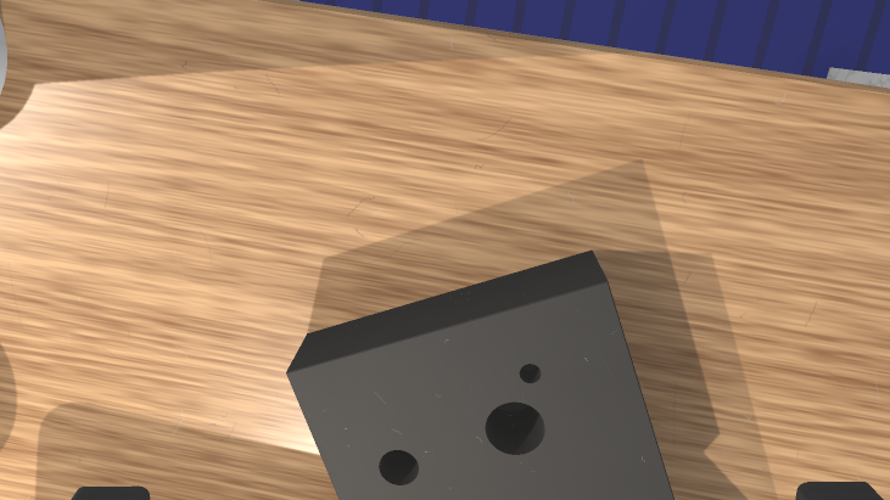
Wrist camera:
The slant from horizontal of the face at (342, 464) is 0°.
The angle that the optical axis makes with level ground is 72°.
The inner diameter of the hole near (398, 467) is 0.017 metres.
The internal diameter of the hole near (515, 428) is 0.024 metres.
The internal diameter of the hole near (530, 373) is 0.009 metres.
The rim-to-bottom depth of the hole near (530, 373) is 0.011 metres.
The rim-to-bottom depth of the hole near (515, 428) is 0.034 metres.
